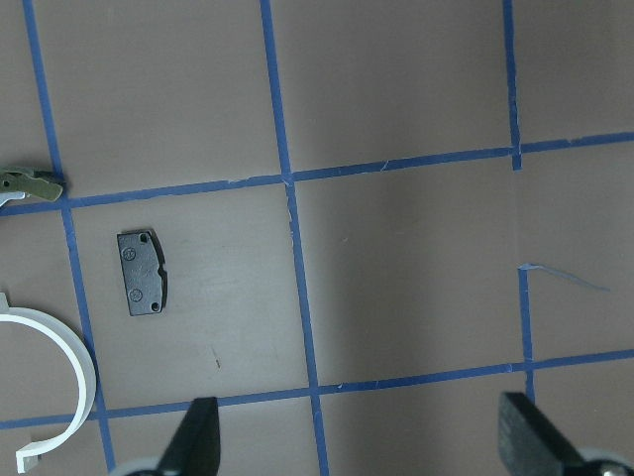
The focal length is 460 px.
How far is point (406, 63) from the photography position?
0.472m

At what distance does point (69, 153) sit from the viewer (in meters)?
0.481

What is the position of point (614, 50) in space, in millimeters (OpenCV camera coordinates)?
(304, -195, 471)

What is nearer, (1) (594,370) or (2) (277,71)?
(2) (277,71)

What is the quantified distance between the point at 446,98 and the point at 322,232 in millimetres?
189

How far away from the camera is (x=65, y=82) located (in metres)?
0.472

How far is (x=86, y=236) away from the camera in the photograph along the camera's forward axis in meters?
0.492

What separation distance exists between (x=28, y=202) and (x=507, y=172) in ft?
1.670

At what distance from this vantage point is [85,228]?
491mm

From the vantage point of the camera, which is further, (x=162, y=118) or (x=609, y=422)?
(x=609, y=422)

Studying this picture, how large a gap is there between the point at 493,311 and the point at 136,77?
453 mm

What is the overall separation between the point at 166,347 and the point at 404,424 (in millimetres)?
280

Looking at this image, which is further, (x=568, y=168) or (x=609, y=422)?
(x=609, y=422)

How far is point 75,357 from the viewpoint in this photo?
486mm

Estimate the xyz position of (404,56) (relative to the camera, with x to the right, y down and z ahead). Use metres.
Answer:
(0.087, -0.188, 0.471)

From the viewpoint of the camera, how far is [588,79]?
474 millimetres

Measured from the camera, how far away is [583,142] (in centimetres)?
48.2
